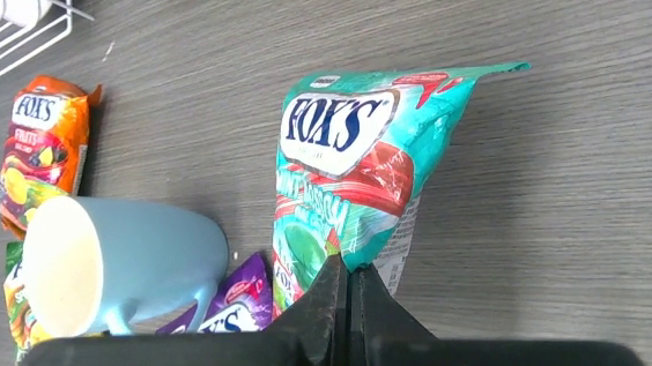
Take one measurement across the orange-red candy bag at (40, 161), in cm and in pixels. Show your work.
Actual size ≈ 15.2 cm
Opposite edges: (22, 237), (61, 81)
Size in the image = √((61 − 22)² + (237 − 81)²) = 161 px
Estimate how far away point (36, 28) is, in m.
0.47
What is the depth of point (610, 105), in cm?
20.8
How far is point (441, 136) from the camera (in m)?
0.12
